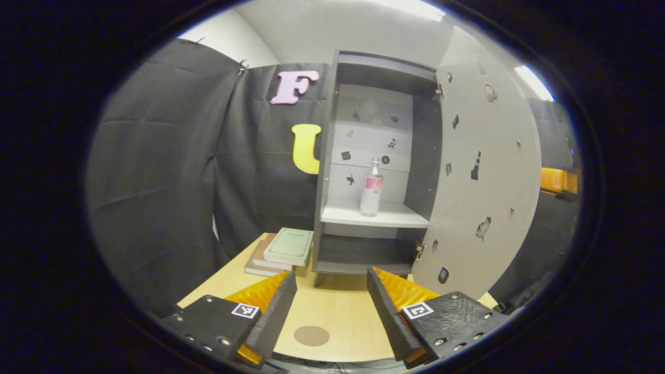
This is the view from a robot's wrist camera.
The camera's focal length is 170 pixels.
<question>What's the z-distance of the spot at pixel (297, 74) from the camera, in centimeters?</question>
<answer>93.0</answer>
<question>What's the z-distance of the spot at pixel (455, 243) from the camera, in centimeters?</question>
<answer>32.3</answer>
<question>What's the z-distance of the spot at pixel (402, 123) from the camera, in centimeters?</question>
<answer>74.0</answer>
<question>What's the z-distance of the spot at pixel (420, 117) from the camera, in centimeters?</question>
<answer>63.1</answer>
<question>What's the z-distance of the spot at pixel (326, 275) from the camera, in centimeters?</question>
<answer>61.3</answer>
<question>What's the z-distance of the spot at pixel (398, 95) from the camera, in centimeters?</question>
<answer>71.1</answer>
